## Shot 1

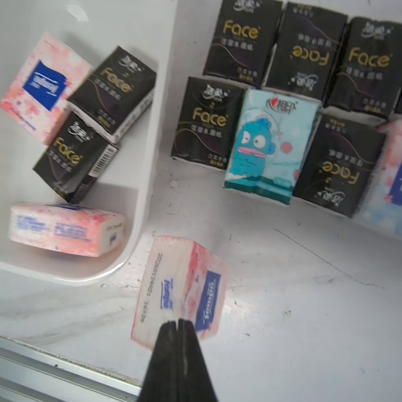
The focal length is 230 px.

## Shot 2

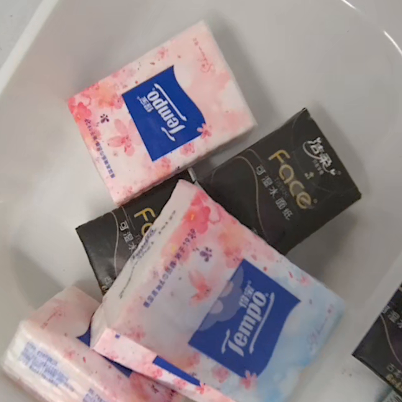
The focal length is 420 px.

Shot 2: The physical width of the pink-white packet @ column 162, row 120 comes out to 52 millimeters.
